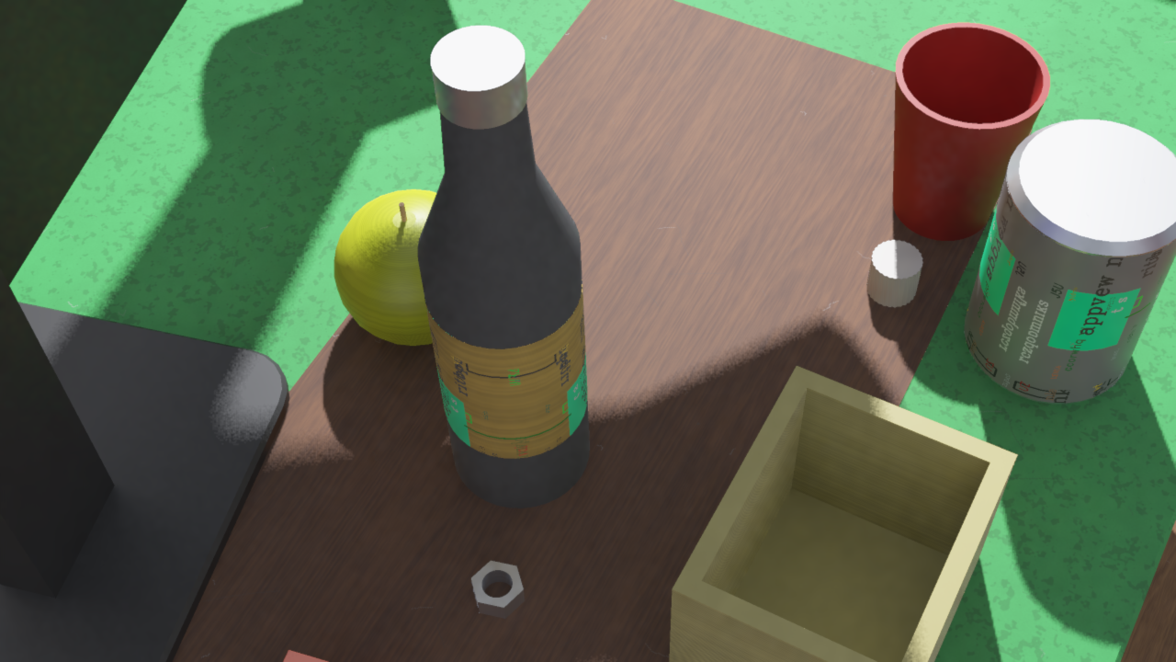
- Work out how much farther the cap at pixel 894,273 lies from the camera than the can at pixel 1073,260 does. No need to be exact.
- 98 mm
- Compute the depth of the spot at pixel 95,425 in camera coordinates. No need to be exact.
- 671 mm
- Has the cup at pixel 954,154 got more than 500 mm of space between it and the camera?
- yes
